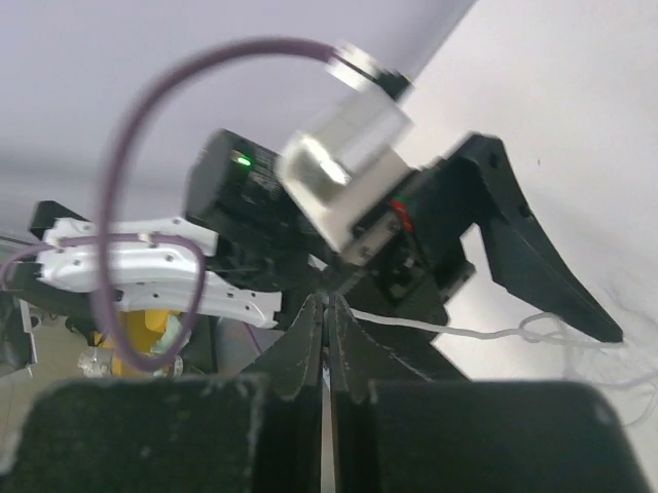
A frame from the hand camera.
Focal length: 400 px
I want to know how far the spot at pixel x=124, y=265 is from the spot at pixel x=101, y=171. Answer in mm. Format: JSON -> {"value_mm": 383}
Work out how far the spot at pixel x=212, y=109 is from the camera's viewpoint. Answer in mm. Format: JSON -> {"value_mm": 656}
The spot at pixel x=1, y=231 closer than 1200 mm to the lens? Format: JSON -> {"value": true}
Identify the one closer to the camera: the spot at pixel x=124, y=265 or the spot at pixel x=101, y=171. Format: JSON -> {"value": "spot at pixel x=124, y=265"}
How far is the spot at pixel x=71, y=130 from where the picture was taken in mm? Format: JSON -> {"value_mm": 595}
